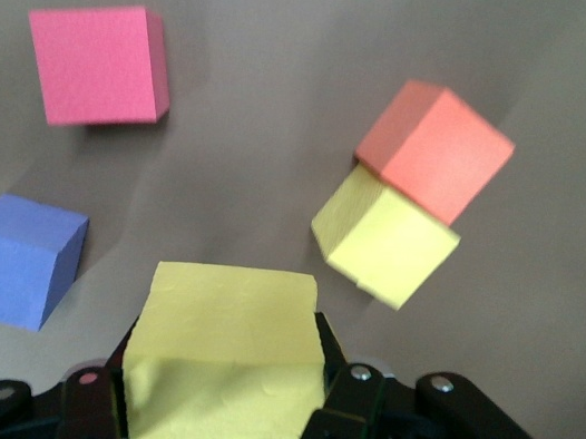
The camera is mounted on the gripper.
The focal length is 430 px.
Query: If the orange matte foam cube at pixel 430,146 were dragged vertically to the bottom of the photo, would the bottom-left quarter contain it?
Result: no
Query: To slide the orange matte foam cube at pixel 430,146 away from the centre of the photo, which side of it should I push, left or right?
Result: left
